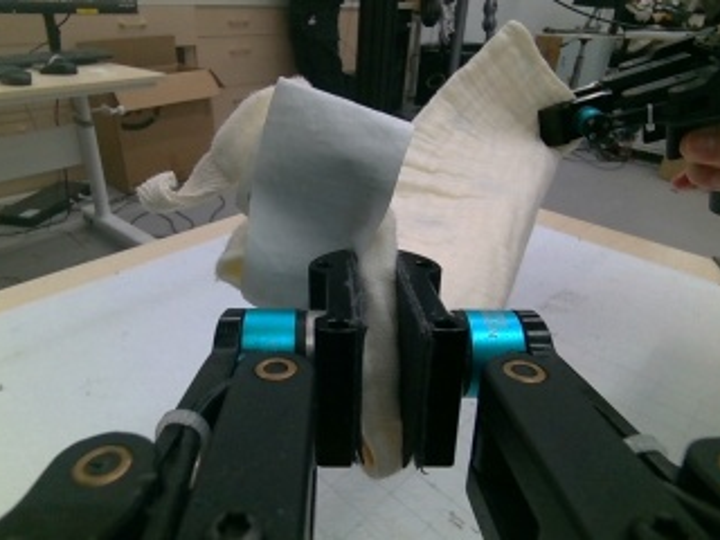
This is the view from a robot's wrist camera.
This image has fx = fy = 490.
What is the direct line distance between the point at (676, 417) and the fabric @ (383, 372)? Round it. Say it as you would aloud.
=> thirty centimetres
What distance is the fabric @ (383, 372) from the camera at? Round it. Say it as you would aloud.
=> ten centimetres
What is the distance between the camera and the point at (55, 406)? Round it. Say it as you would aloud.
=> twenty-eight centimetres
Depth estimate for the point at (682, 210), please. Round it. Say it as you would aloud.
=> two hundred fifty-six centimetres
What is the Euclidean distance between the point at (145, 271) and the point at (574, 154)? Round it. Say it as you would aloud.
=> three hundred forty-five centimetres
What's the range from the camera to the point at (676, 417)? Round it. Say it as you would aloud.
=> thirty-two centimetres
